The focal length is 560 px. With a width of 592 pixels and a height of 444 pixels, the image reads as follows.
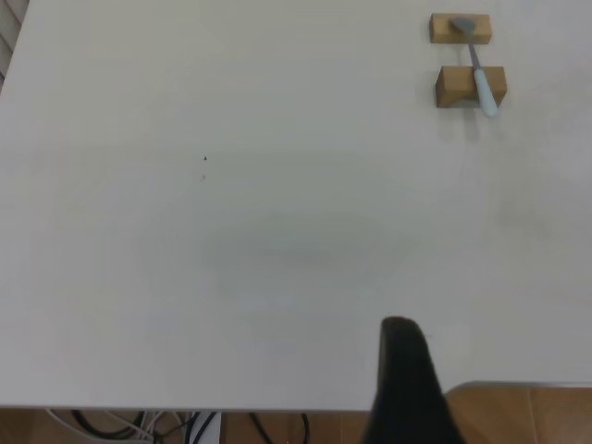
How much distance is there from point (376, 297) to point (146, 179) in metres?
0.24

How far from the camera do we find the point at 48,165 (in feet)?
1.75

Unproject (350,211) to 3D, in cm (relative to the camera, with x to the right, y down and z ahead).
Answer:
(4.3, -1.6, 51.3)

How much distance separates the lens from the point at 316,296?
0.48 meters

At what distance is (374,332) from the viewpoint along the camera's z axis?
0.379ft

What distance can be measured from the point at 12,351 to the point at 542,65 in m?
0.56

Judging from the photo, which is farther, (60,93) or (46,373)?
(60,93)

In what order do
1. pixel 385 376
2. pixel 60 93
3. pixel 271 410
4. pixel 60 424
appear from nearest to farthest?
1. pixel 385 376
2. pixel 271 410
3. pixel 60 93
4. pixel 60 424

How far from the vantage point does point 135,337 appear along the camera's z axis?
0.47 meters

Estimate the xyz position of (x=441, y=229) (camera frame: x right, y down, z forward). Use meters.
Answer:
(0.124, 0.001, 0.504)

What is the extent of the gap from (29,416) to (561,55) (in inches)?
39.16

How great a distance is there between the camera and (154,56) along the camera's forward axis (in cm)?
58.8

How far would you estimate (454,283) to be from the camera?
48.3 centimetres

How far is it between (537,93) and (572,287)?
0.20m

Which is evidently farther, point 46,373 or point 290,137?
point 290,137

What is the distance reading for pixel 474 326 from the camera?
0.47 m

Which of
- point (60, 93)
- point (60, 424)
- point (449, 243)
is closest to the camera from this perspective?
point (449, 243)

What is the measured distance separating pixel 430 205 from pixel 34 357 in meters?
0.36

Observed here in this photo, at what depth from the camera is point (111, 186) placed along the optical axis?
1.719 ft

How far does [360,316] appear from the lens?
0.47m

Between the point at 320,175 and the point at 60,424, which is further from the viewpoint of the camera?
the point at 60,424

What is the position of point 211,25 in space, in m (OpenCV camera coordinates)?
(-0.096, -0.216, 0.605)

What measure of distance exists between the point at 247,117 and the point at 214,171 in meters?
0.07
